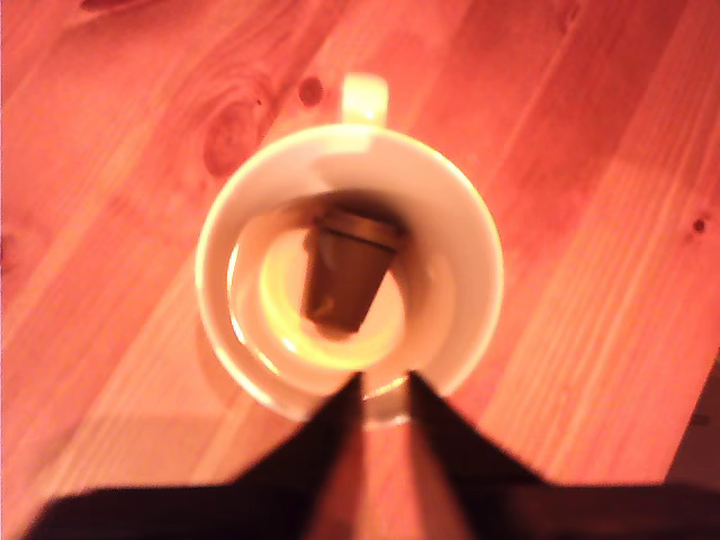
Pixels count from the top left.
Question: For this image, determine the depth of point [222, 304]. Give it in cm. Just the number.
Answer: 13.5

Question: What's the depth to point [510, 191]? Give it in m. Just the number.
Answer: 0.228

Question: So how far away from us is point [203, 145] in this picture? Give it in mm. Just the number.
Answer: 212

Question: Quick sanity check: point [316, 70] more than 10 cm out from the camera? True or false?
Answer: true

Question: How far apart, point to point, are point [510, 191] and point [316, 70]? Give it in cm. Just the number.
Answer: 10.1

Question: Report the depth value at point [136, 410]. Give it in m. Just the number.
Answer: 0.199

